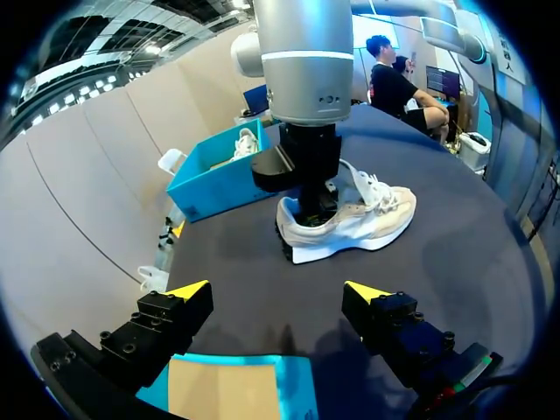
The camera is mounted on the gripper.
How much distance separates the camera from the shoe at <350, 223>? around 27.9 centimetres
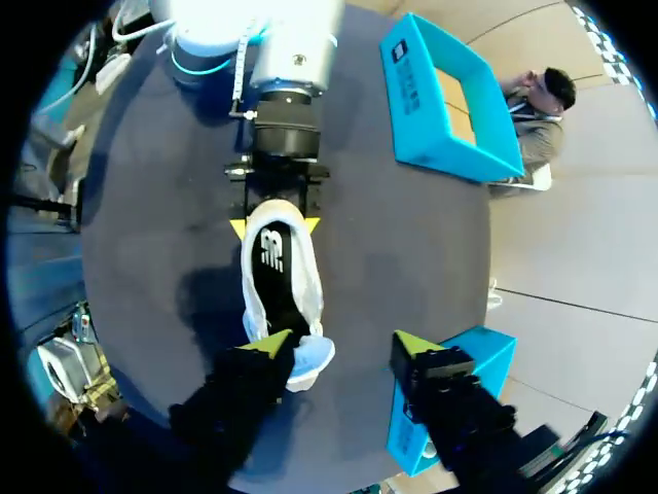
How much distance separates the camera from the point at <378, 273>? around 38.5 centimetres
